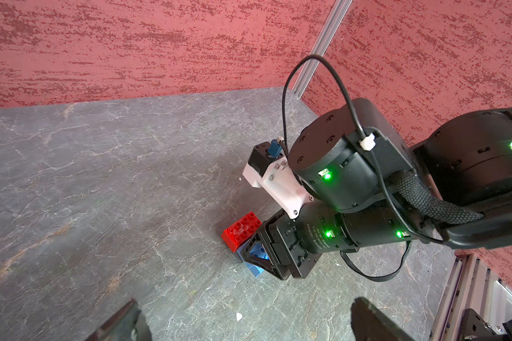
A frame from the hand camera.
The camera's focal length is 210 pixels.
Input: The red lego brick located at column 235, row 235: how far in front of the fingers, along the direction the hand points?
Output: 19.9 centimetres from the fingertips.
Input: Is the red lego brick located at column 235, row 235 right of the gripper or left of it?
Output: I'm going with left.
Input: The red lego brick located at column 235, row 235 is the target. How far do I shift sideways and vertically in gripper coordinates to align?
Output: You'd move 1.8 centimetres to the left and 11.9 centimetres down.
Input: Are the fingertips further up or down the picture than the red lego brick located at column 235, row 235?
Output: In the picture, the fingertips appear further down.
